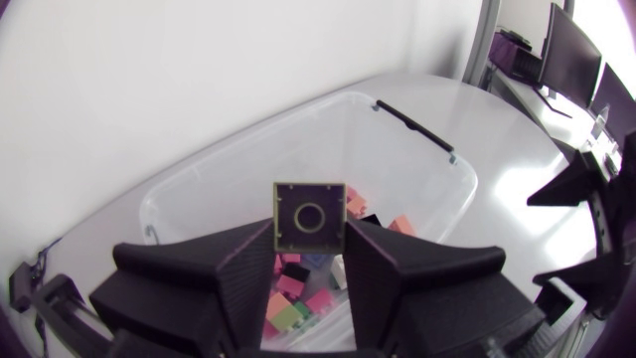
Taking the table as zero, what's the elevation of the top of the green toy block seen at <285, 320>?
6.4cm
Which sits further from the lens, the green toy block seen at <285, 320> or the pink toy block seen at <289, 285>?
The pink toy block
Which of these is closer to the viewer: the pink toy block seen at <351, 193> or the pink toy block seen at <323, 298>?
The pink toy block seen at <323, 298>
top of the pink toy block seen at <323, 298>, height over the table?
3.4cm
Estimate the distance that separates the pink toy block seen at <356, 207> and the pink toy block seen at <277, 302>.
17.6cm
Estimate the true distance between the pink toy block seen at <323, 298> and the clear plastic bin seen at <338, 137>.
20.7cm
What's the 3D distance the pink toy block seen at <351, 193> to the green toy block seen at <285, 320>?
20.7cm
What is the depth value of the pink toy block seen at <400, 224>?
26.5cm
